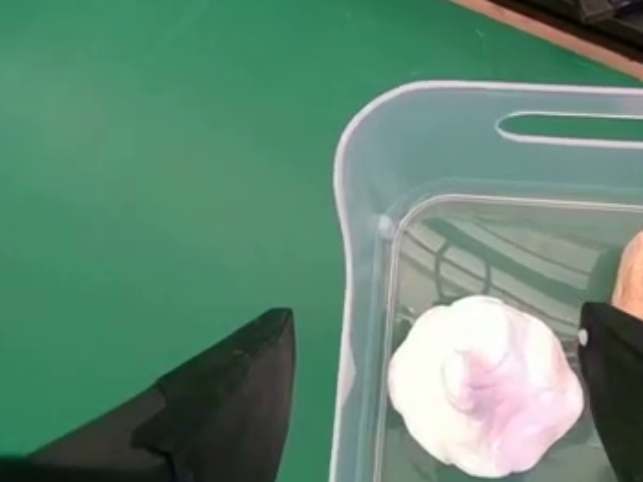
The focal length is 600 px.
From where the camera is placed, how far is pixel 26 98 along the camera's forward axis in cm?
25.3

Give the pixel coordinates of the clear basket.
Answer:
(370, 257)

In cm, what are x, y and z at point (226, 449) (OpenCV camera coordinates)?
(-1.1, 2.5, 7.3)

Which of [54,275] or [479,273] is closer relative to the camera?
[479,273]

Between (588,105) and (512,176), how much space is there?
0.066 meters

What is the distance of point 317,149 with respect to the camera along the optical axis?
0.225m

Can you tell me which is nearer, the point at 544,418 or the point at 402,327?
the point at 544,418

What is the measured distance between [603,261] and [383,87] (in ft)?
0.335

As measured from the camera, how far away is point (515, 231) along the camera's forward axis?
0.679 feet

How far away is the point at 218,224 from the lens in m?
0.228

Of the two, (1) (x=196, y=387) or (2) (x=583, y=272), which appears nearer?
(1) (x=196, y=387)

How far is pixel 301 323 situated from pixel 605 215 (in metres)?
0.115

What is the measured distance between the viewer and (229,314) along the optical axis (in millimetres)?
222

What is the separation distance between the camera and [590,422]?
192mm

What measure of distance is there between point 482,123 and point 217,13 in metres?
0.134

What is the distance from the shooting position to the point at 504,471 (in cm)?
16.6

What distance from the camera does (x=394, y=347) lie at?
0.208 meters

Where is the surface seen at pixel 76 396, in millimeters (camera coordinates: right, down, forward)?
(-91, 58, 228)
